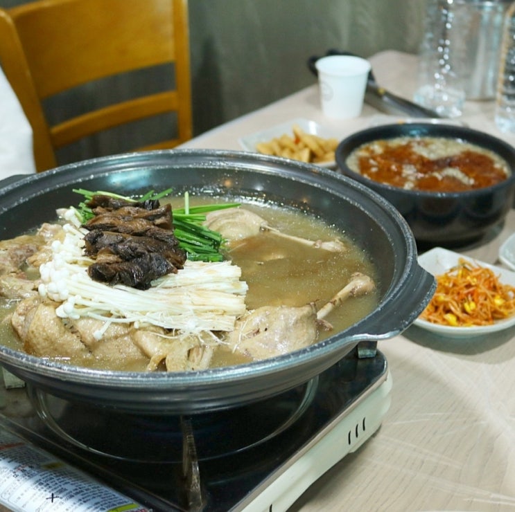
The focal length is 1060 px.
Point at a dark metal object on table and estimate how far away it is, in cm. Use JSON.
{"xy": [381, 94], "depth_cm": 138.4}
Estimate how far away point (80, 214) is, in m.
0.929
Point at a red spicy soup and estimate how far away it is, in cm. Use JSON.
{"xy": [429, 163], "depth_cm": 115.2}
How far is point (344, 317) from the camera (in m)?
0.893
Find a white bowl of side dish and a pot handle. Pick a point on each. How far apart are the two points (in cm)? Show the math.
White bowl of side dish: at (288, 131), depth ≈ 130.5 cm
Pot handle: at (401, 307), depth ≈ 79.7 cm
Difference across the image ≈ 20.5 cm
Depth difference = 130.5 − 79.7 = 50.8 cm
Straight-line distance = √(difference across the image² + depth difference²) = √(20.5² + 50.8²) = 54.8 cm
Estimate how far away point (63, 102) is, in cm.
171.9
